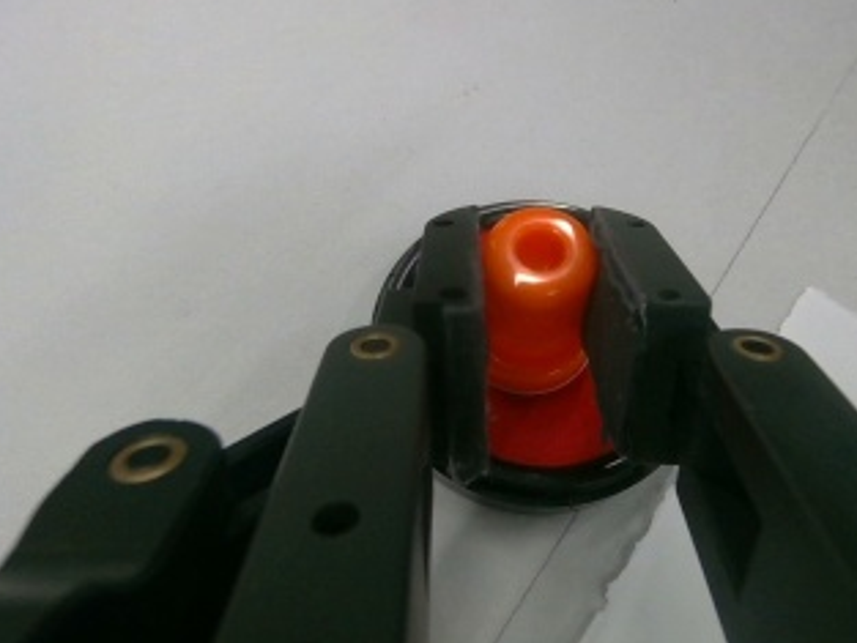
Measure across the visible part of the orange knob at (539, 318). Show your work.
Real size ≈ 3.3 cm
Edge pixels: (539, 209), (539, 392)
Size in pixels = 392 - 209 = 183 px
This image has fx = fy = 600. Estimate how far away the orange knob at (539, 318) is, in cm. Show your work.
Distance from the camera = focal length * real size / size in pixels = 600 * 3.3 / 183 = 10.8 cm
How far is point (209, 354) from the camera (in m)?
0.129
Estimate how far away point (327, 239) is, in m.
0.145
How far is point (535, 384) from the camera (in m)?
0.109
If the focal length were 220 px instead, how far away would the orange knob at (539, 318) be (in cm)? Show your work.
Distance from the camera = focal length * real size / size in pixels = 220 * 3.3 / 183 = 4.0 cm
